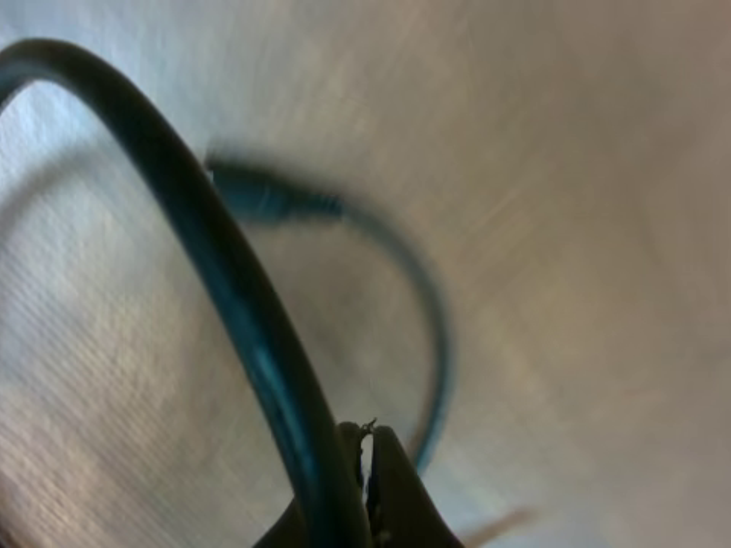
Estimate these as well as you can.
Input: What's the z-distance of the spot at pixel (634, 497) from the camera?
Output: 9.4 inches
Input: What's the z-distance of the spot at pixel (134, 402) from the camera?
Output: 6.0 inches
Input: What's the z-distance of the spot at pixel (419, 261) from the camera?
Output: 7.0 inches
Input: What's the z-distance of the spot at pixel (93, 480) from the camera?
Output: 5.9 inches
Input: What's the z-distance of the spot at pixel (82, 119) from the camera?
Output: 5.3 inches
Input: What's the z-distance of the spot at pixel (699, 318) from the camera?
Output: 9.2 inches
